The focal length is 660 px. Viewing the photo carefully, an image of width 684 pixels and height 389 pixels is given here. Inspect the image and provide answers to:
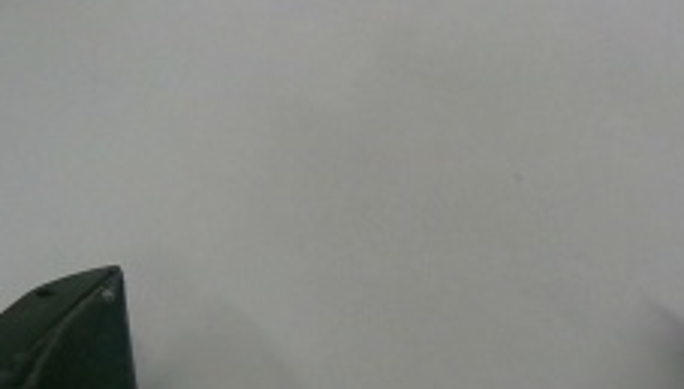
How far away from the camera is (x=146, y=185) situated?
123 mm

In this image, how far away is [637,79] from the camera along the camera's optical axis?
132 millimetres

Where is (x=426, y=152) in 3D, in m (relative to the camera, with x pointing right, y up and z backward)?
(0.016, 0.008, -0.125)

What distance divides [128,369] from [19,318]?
1.8 centimetres

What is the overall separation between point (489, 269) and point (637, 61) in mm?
58

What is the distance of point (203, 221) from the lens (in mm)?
119

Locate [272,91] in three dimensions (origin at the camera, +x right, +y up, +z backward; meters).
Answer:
(-0.014, 0.020, -0.134)

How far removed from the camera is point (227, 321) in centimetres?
10.9

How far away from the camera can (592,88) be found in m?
0.132

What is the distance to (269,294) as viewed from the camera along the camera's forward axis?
0.366 feet

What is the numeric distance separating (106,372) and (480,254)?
2.52 inches

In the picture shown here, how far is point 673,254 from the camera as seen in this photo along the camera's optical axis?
11.3 cm

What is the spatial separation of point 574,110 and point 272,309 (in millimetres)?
71

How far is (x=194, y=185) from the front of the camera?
0.404 ft

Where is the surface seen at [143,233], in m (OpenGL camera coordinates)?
(-0.035, -0.007, -0.118)

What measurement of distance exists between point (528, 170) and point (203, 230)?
0.061 metres

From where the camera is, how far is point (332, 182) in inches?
4.83

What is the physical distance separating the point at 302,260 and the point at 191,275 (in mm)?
19
